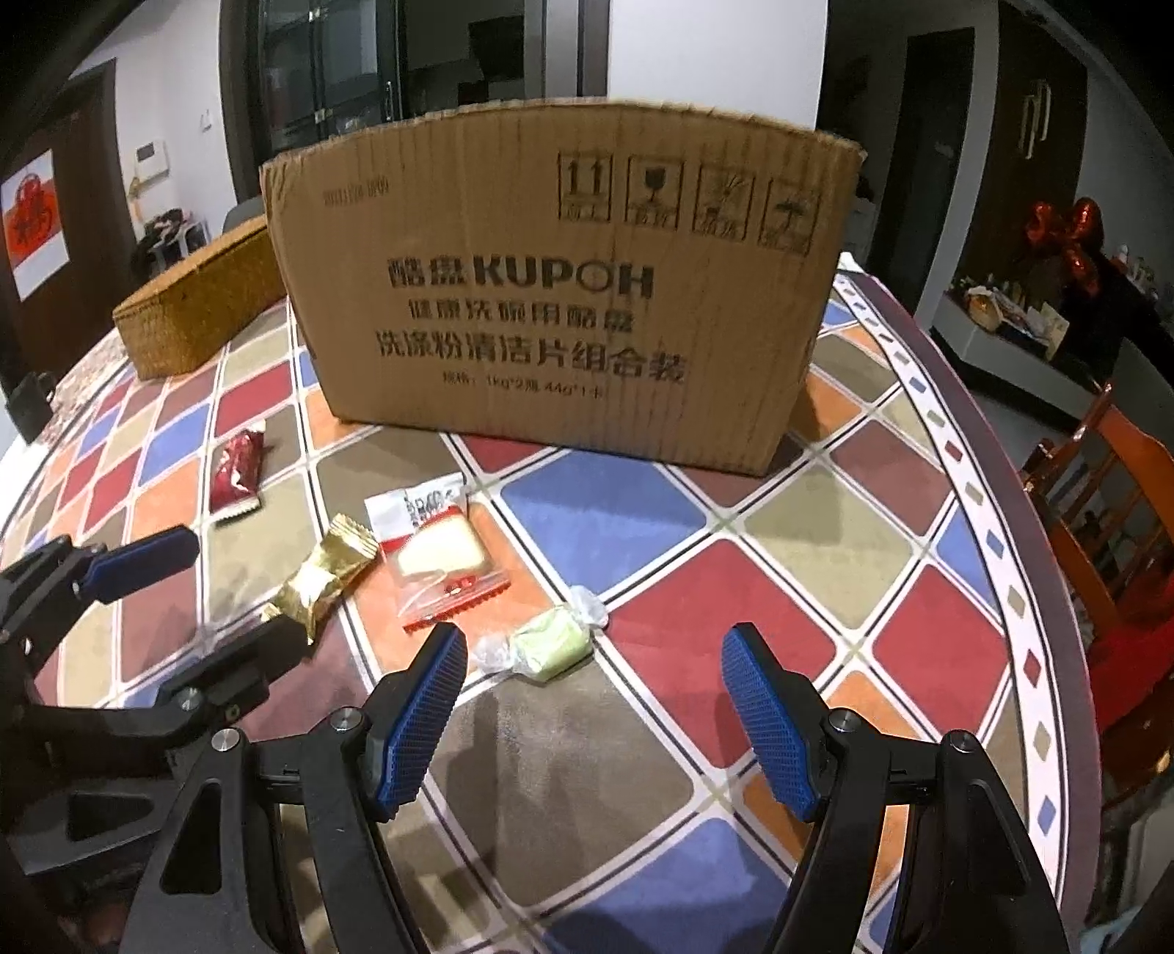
Which side of the gold candy near <348, 548>, left or right as the camera sees it, would you poke so that it slides farther from the pale green candy near <548, 643>?
right
Of the gold candy near <348, 548> or the pale green candy near <548, 643>, which one would someone be wrong to call the one on the left in this photo?
the pale green candy
